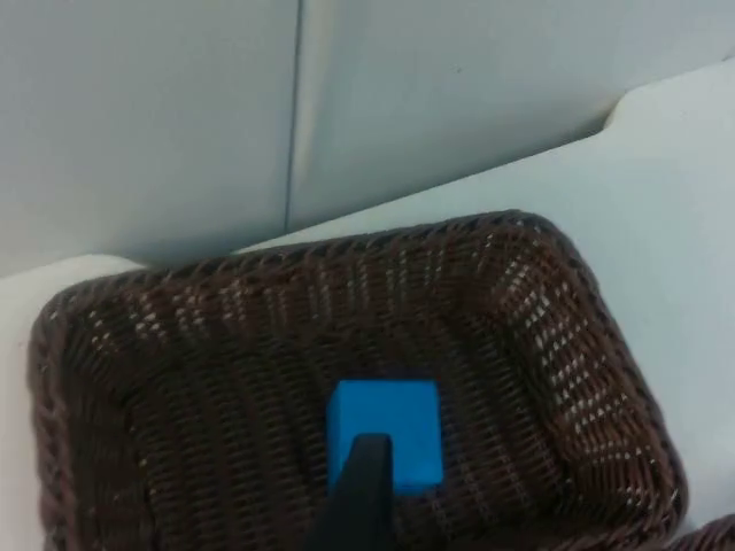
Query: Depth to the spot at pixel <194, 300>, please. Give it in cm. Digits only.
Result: 36.4
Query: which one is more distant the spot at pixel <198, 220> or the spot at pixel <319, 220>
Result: spot at pixel <319, 220>
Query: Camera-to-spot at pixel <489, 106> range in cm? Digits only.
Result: 49.5
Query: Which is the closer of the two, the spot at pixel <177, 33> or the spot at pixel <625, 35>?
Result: spot at pixel <177, 33>
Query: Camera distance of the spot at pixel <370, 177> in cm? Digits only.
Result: 50.2
